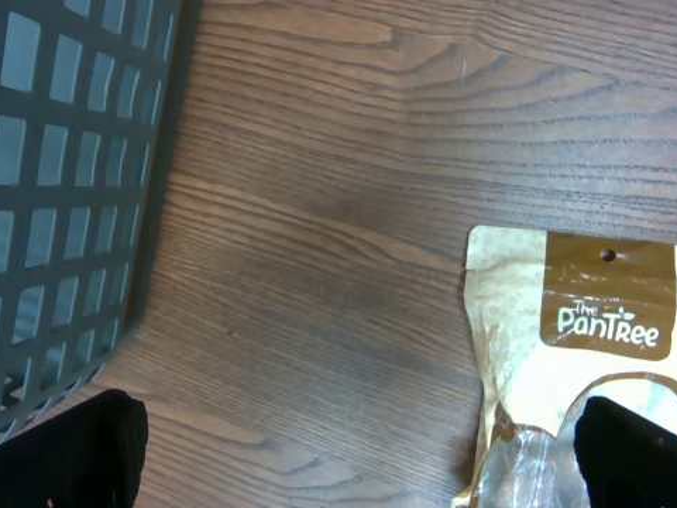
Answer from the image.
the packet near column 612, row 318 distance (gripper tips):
8.1 inches
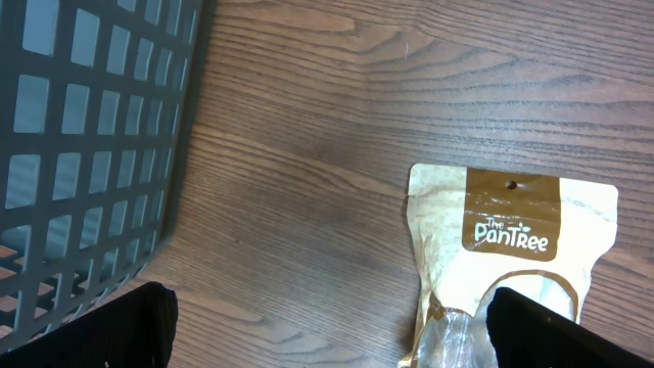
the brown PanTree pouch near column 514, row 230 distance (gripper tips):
8.1 inches
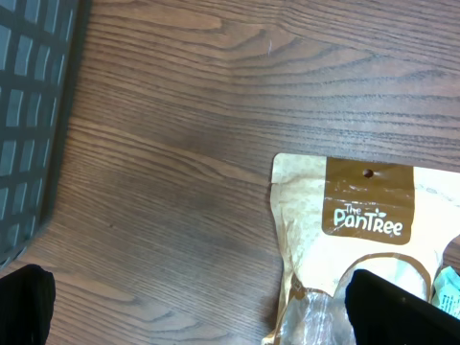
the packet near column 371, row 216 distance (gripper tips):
8.1 inches
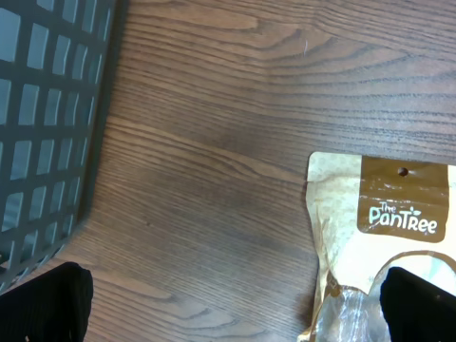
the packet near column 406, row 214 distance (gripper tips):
8.1 inches
